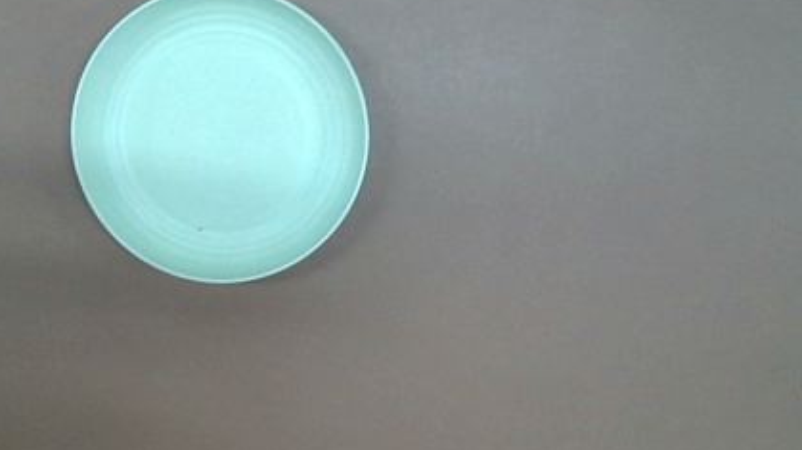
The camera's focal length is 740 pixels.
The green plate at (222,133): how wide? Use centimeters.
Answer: Approx. 22.6 centimeters.
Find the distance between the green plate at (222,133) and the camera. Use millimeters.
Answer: Approx. 580 millimeters.
